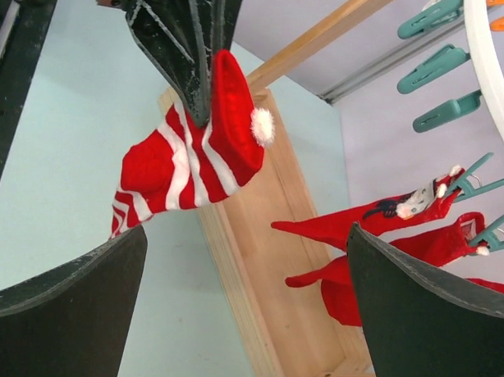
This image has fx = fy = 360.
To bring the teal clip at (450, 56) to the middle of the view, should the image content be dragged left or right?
left
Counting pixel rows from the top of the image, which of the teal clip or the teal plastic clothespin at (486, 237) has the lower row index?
the teal clip
